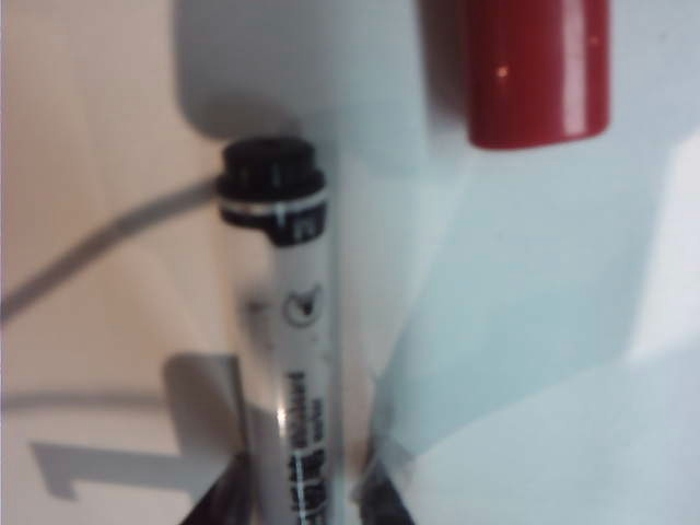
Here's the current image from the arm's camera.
(1) Work out which of the red cap at pixel 535,72 and the spot at pixel 336,147 is closer to the camera.
Solution: The red cap at pixel 535,72.
(2) In the actual world, the spot at pixel 15,46 is how far from the red cap at pixel 535,72?
Solution: 7.3 centimetres.
(3) I'd like the distance from the camera to the spot at pixel 28,356.
Solution: 10.0 centimetres.
(4) What distance is the spot at pixel 45,296 from the camera at?
Solution: 9.3 centimetres.
(5) I want to know how far the spot at pixel 34,378 is from the camera.
Solution: 10.3 centimetres.
(6) Is the camera more than 20 centimetres away from the spot at pixel 364,392? (yes/no)
Solution: No.
(7) Are the camera and the spot at pixel 15,46 separated by more than 4 centimetres? (yes/no)
Solution: Yes.
(8) How far off is the spot at pixel 540,240 from whoever took this picture?
Solution: 7.6 centimetres.
